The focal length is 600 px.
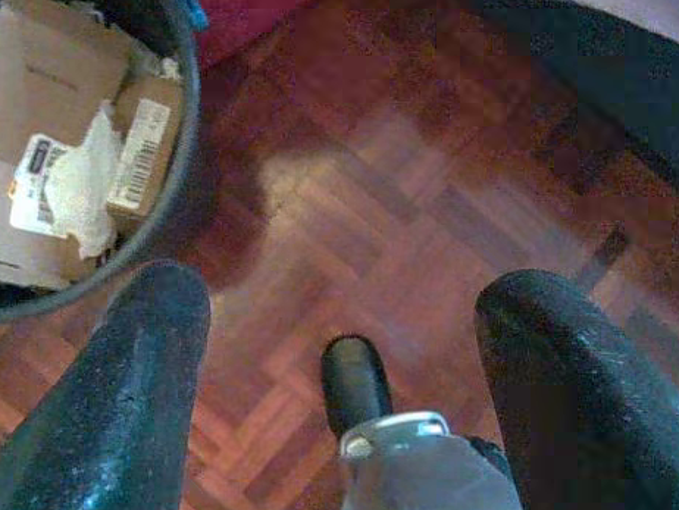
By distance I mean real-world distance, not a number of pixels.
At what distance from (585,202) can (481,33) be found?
8.65 inches

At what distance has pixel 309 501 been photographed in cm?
64.0

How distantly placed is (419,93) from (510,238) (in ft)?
0.62

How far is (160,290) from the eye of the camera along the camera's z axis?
0.284 feet

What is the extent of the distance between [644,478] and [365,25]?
26.40 inches

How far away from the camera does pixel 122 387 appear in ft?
0.21

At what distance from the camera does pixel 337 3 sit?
0.67m

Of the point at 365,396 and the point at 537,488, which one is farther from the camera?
the point at 365,396

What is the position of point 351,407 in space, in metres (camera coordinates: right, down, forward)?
(0.011, 0.157, 0.604)

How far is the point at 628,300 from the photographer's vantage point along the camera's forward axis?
661 millimetres

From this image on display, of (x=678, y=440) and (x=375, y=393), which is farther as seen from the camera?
(x=375, y=393)

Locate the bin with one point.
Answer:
(172, 137)

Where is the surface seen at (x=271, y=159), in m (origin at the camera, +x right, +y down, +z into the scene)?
(-0.078, -0.106, 0.662)

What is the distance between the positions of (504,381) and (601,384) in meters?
0.03

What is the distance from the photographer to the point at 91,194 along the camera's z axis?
19.67 inches

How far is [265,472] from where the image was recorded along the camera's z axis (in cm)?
64.1

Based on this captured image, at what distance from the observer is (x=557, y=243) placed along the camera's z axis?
0.66 meters

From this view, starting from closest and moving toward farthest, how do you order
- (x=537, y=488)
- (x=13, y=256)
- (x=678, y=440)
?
1. (x=678, y=440)
2. (x=537, y=488)
3. (x=13, y=256)
